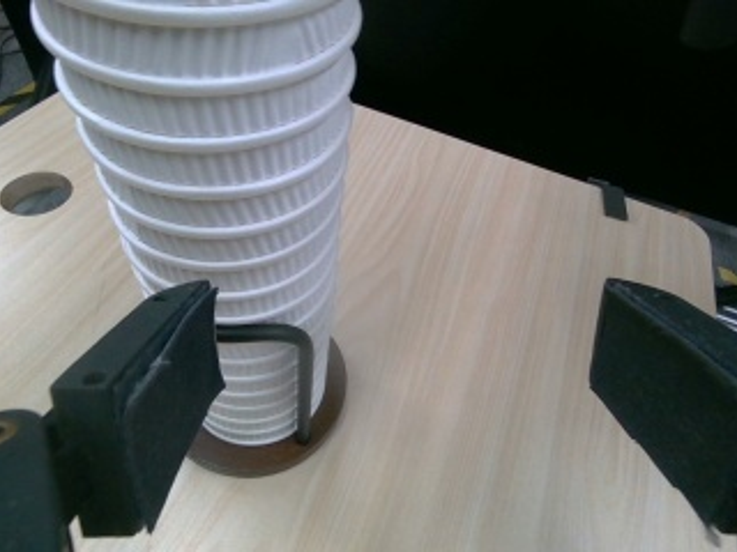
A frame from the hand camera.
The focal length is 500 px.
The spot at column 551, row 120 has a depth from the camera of 101 cm.
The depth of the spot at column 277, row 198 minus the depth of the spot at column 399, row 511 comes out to -13 cm.
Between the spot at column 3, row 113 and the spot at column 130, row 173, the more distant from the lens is the spot at column 3, row 113.
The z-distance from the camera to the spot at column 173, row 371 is 8 cm.
